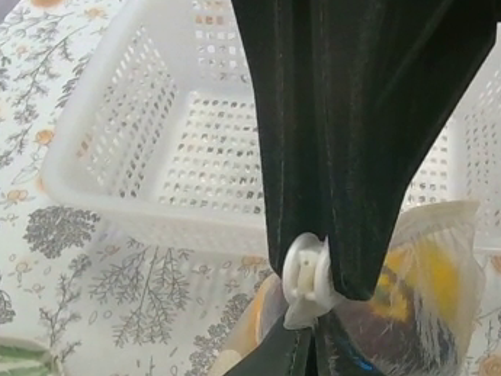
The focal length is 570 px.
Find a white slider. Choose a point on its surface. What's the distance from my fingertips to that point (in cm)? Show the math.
Where the fingertips would meet: at (313, 316), depth ≈ 14.9 cm
White slider: at (311, 296), depth ≈ 11.5 cm
Forward = object depth - fingertip depth = 11.5 - 14.9 = -3.4 cm
Right of the fingertips ≈ 0.0 cm
Down from the fingertips ≈ -0.8 cm
Total distance = sqrt(forward^2 + right^2 + down^2) = sqrt((-3.4)^2 + 0.0^2 + (-0.8)^2) = 3.5 cm
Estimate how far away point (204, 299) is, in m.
0.454
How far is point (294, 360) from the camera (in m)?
0.101
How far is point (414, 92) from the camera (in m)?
0.123
